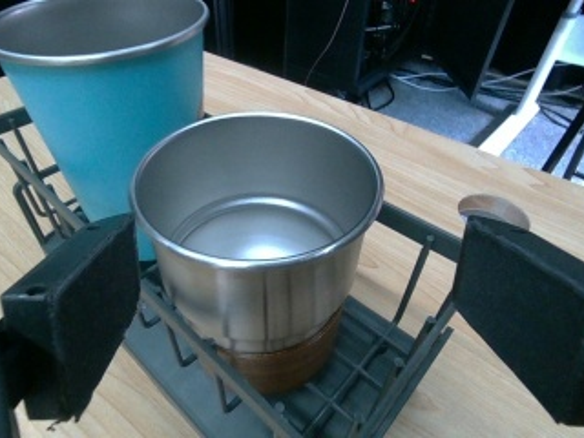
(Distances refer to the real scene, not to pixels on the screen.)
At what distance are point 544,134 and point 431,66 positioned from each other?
26.67 inches

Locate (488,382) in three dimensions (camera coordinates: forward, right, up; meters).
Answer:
(0.216, 0.102, -0.085)

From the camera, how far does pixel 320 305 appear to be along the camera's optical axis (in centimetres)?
12.1

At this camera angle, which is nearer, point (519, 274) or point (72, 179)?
point (519, 274)

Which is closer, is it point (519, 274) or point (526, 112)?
point (519, 274)

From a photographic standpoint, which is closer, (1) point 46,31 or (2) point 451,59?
(1) point 46,31

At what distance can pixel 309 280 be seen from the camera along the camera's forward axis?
0.108 metres

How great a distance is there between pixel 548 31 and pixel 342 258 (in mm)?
1986

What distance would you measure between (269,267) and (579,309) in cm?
6.1

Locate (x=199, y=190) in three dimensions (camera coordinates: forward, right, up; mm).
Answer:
(159, -38, 11)

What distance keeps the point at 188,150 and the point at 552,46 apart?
168.7cm

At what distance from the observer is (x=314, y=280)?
0.109 m

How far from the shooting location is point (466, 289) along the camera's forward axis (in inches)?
3.59

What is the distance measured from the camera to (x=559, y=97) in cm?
176.4

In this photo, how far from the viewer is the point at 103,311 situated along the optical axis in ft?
0.235

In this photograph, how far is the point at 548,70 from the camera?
4.918 feet

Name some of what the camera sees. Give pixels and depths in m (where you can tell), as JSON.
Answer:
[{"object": "teal cup", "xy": [103, 99], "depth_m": 0.129}, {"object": "brown base band", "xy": [283, 360]}, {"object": "dark wire rack", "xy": [409, 356]}]

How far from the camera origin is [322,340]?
0.144 meters
